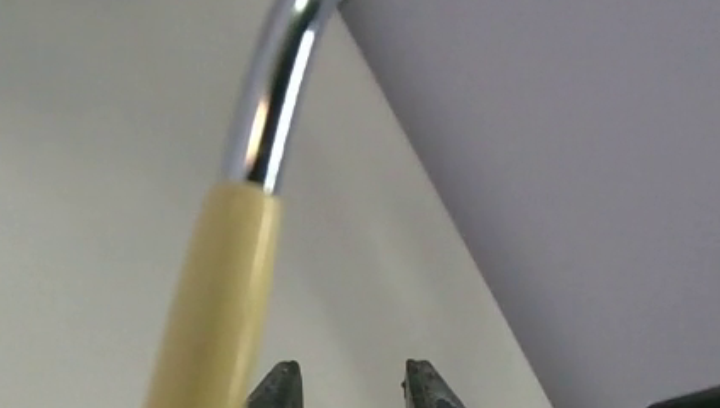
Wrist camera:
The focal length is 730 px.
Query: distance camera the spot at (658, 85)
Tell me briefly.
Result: About 790 mm.
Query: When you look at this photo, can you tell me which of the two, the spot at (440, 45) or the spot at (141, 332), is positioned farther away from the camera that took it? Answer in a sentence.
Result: I'd go with the spot at (440, 45).
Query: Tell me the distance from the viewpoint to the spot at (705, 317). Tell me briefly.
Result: Looks like 779 mm.
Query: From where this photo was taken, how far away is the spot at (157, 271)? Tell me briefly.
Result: Maybe 555 mm.
